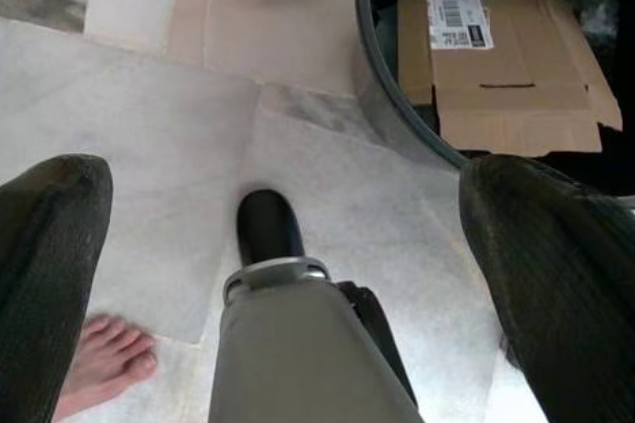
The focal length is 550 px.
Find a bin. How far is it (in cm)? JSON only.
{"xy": [368, 14], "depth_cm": 36.5}
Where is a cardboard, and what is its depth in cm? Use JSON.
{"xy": [508, 60], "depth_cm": 44.4}
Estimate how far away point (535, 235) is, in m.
0.078
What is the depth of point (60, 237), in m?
0.075
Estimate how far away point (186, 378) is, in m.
0.620
